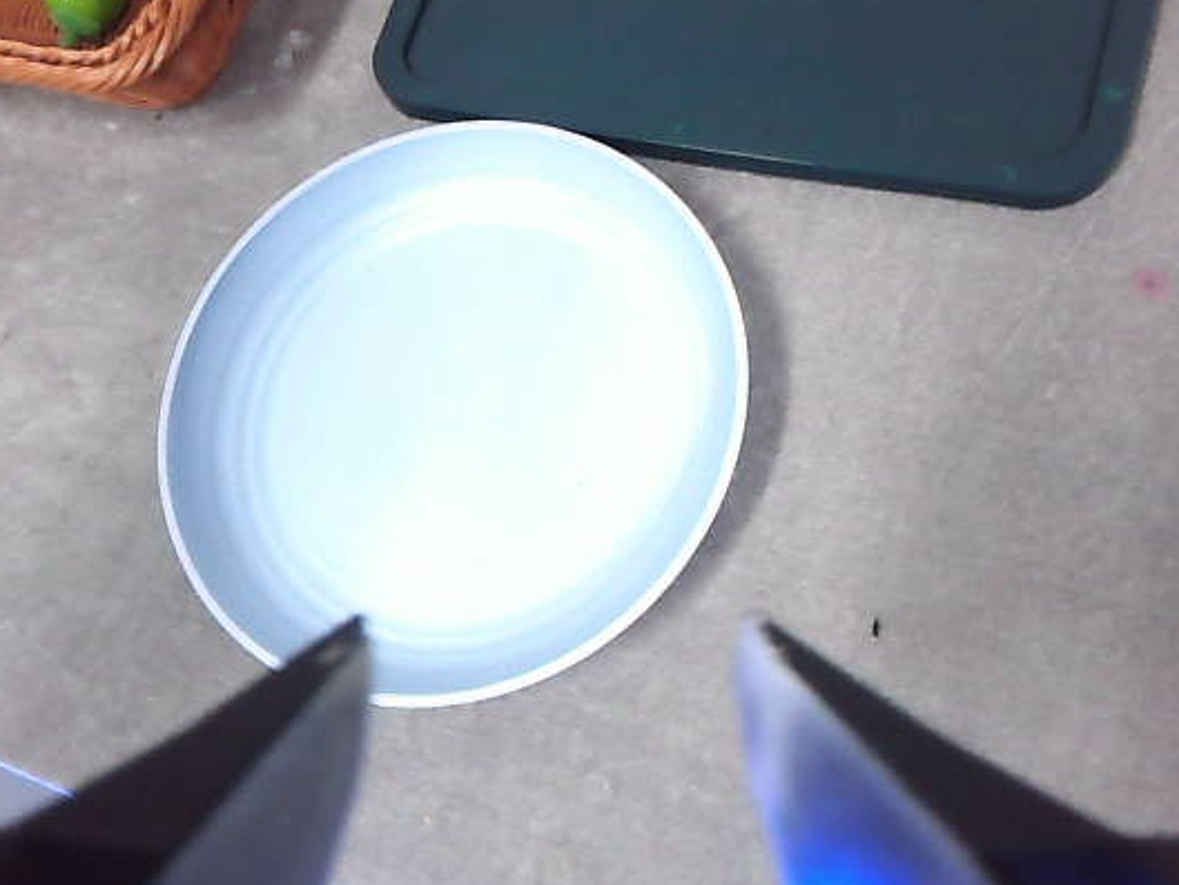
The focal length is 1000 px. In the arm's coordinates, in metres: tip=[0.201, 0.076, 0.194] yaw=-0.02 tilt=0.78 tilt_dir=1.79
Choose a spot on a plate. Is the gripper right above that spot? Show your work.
Plate: pixel (458, 388)
Spot straight below the gripper: (695, 783)
Offset right in the image ≈ -0.076 m
Offset up in the image ≈ 0.130 m
Image right, in the arm's axes = (cos(yaw), sin(yaw)) = (cos(-0.02), sin(-0.02)) = (1.000, -0.020)
Image up, in the arm's axes = (-sin(yaw), cos(yaw)) = (0.020, 1.000)
Move = offset right × image right + offset up × image up = -0.076 × (1.000, -0.020) + 0.130 × (0.020, 1.000) = (-0.073, 0.132) m
Goal = tip + move = (0.201, 0.076) + (-0.073, 0.132) = (0.128, 0.208) m
Length of the move = √((-0.073)² + 0.132²) = 0.151 m
Lined up (within 0.02 m)? 0.151 ≥ 0.02, so no
